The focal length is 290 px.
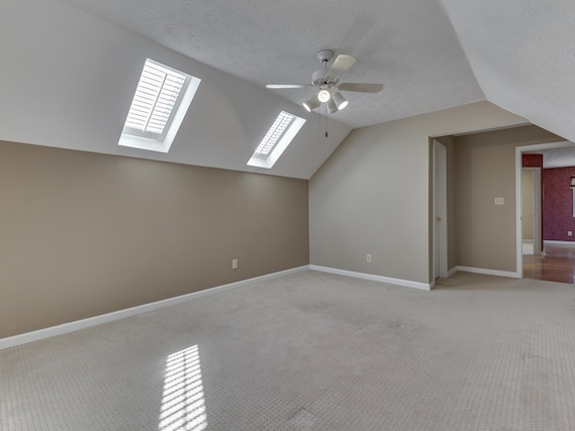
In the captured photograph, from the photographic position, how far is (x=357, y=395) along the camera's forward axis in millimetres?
1777

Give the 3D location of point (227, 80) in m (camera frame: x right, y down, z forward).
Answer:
(-0.63, -1.43, 3.04)

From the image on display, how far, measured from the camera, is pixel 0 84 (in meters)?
2.10

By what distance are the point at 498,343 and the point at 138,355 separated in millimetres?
2951

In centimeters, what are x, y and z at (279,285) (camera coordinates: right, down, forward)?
(-12, 106, 435)

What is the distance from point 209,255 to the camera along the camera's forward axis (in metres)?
3.94

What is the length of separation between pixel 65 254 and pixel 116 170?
98 centimetres

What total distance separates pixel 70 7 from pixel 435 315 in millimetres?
4107

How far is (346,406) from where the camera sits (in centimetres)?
168

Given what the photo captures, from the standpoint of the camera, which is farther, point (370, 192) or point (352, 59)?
point (370, 192)

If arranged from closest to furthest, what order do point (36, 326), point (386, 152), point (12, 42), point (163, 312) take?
point (12, 42) < point (36, 326) < point (163, 312) < point (386, 152)

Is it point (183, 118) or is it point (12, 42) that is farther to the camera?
point (183, 118)

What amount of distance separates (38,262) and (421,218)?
4.48m

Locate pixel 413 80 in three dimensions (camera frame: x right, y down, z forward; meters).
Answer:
(1.34, -1.44, 3.07)

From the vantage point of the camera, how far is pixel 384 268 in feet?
14.8

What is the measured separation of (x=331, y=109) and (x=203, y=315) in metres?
2.55

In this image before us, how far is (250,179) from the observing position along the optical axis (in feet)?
14.6

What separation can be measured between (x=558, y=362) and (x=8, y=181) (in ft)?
15.0

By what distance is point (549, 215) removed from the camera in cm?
886

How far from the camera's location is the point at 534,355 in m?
2.22

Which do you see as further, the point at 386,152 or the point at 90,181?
the point at 386,152

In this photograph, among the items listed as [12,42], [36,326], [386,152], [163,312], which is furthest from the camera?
[386,152]

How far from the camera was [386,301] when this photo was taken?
3579 millimetres
